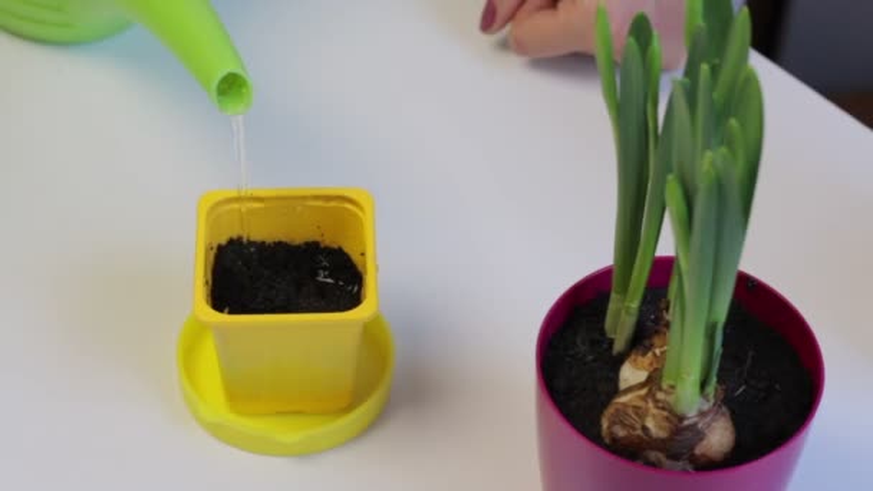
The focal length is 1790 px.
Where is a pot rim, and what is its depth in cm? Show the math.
Location: (656, 471)
Endpoints: (536, 368), (823, 385)
Apparent size = √((823 - 536)² + (385 - 368)²) = 288 px
Actual size ≈ 12.0 cm
Depth = focal length × actual size / apparent size = 1790 × 12.0 / 288 = 74.6 cm
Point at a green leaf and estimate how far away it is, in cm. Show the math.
Location: (651, 206)
Endpoints: (622, 352), (656, 39)
Apparent size = √((656 - 622)² + (352 - 39)²) = 315 px
Actual size ≈ 12.6 cm
Depth = focal length × actual size / apparent size = 1790 × 12.6 / 315 = 71.6 cm
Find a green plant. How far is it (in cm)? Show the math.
Location: (633, 168)
Endpoints: (622, 352), (636, 16)
Apparent size = √((636 - 622)² + (352 - 16)²) = 336 px
Actual size ≈ 13.3 cm
Depth = focal length × actual size / apparent size = 1790 × 13.3 / 336 = 70.9 cm
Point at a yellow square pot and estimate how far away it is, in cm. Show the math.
Location: (292, 338)
Endpoints: (286, 409), (289, 188)
Apparent size = √((289 - 286)² + (409 - 188)²) = 221 px
Actual size ≈ 10.4 cm
Depth = focal length × actual size / apparent size = 1790 × 10.4 / 221 = 84.2 cm
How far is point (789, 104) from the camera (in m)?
1.05
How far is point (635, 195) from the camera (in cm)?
72.1
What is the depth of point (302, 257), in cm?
86.2
